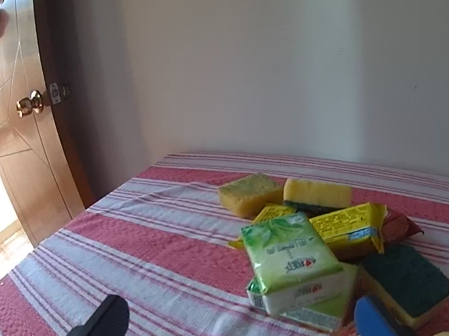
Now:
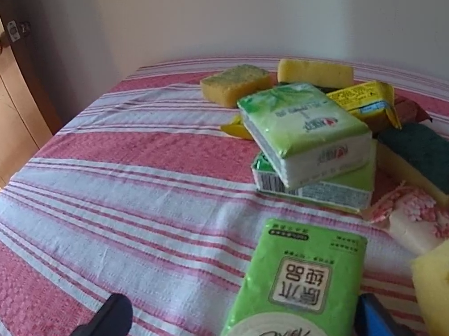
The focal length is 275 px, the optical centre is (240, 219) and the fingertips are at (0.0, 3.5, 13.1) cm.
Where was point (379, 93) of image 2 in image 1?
[368, 219]
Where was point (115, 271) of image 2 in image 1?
out of view
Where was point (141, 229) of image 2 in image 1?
[152, 324]
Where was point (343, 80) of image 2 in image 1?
[341, 200]
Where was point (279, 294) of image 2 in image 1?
out of view
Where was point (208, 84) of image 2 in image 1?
[224, 193]
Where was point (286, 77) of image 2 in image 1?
[291, 197]
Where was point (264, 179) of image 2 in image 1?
[256, 299]
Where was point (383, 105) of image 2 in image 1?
[369, 232]
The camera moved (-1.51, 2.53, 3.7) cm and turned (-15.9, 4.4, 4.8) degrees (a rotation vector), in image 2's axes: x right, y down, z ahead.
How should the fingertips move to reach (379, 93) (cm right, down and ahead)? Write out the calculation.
Match in image 1: (368, 219)
Lens distortion: too large to triangulate
Estimated depth ≈ 16.1 cm
Right of the camera ≈ 9.8 cm
Down from the camera ≈ -8.9 cm
From the fingertips = (right, down, depth) - fingertips = (9.8, -8.9, 16.1) - (0.0, 3.5, 13.1) = (9.8, -12.4, 3.0) cm
Is that point where the fingertips would close? no
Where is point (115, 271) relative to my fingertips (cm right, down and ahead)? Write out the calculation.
Match in image 1: out of view, so can't triangulate
Estimated depth ≈ 14.7 cm
Right of the camera ≈ -7.3 cm
Down from the camera ≈ 3.1 cm
From the fingertips = (right, down, depth) - fingertips = (-7.3, 3.1, 14.7) - (0.0, 3.5, 13.1) = (-7.3, -0.4, 1.6) cm
Is that point where the fingertips would close? no
